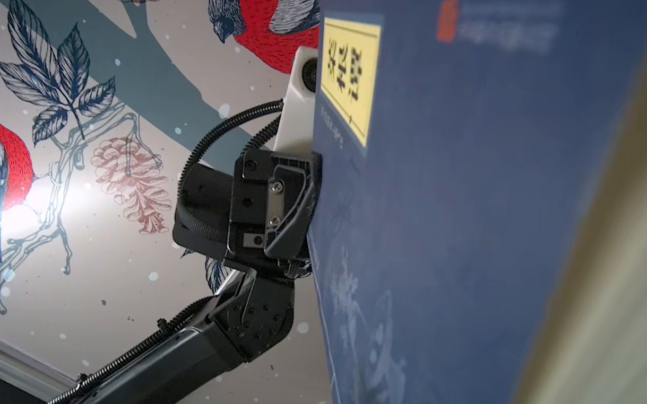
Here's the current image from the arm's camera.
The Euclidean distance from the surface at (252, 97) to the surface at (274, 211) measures 46cm.
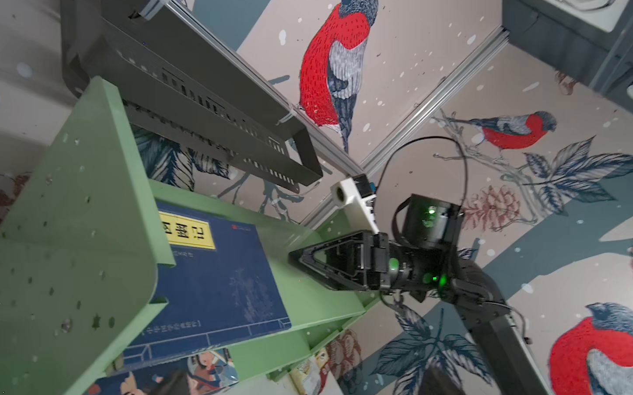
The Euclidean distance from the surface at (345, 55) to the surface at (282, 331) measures 52cm.
